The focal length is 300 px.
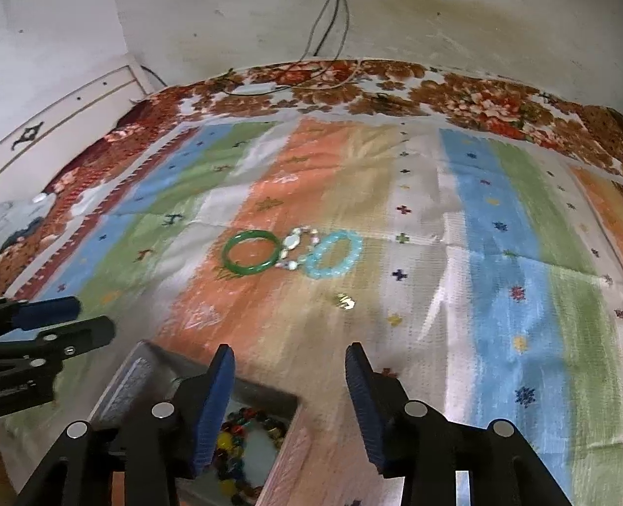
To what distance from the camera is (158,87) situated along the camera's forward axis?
3.501 ft

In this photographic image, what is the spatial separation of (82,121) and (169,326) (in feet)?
3.31

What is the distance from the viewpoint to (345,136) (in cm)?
57.9

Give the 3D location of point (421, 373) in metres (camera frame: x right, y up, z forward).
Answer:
(0.095, -0.100, 0.229)

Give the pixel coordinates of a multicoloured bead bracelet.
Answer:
[236, 446]

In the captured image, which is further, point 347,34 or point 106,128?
point 106,128

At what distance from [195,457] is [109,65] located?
1.40 metres

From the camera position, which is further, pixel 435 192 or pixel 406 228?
pixel 435 192

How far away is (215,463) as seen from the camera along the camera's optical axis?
0.604 ft

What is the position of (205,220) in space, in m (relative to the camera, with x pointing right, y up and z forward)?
(-0.153, 0.049, 0.419)

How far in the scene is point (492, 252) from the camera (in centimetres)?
32.2

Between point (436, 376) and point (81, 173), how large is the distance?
92.0cm

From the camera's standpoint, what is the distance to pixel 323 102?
0.76 m

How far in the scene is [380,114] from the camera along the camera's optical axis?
666 millimetres

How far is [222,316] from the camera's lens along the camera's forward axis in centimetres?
29.4

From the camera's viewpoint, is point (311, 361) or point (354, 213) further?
point (354, 213)

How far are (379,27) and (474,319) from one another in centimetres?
95.0

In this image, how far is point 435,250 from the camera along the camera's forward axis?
0.33 meters
